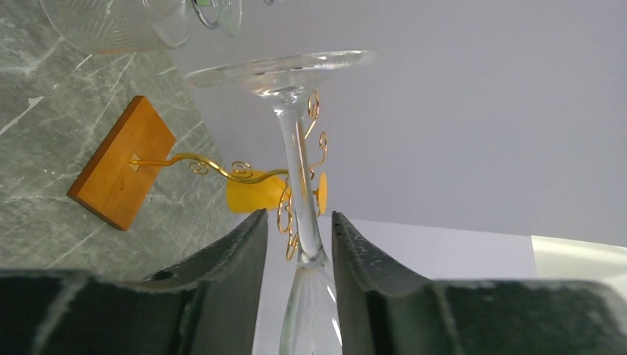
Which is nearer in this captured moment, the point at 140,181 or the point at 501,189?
the point at 140,181

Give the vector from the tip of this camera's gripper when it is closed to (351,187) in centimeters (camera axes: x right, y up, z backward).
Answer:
(11.4, -0.5, -73.8)

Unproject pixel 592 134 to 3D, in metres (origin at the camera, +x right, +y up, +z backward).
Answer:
(0.539, 0.087, -0.607)

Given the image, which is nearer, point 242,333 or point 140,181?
point 242,333

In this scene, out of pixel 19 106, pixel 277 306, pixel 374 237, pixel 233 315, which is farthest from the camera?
pixel 374 237

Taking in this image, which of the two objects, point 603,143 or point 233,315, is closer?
point 233,315

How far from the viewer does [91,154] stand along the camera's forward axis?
0.497 metres

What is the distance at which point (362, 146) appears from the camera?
2.502 feet

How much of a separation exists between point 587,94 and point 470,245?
484mm

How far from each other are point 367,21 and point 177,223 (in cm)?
57.9

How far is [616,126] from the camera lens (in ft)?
1.920

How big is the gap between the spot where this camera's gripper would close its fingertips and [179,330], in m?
0.097

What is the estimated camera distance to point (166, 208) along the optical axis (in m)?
0.684

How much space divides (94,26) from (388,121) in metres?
0.572

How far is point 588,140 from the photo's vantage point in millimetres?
618

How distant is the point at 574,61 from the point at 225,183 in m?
0.825

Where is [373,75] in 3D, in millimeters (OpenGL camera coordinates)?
(117, 201, -618)

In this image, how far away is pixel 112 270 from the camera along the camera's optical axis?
553 mm

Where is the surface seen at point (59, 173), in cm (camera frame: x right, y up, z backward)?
(-36.2, 0.9, -45.1)

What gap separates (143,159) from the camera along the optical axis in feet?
1.900

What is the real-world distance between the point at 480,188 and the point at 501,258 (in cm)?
23.2

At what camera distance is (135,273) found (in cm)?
60.8

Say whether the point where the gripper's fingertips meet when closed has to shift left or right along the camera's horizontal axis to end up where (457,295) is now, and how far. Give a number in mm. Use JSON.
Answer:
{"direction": "right", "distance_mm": 21}

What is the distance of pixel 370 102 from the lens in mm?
666

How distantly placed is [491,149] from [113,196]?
0.740 meters

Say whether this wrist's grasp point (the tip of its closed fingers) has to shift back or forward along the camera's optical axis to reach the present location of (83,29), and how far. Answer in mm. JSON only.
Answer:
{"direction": "forward", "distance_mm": 65}

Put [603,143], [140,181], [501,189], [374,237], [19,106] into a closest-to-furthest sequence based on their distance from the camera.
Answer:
[19,106] < [140,181] < [603,143] < [501,189] < [374,237]
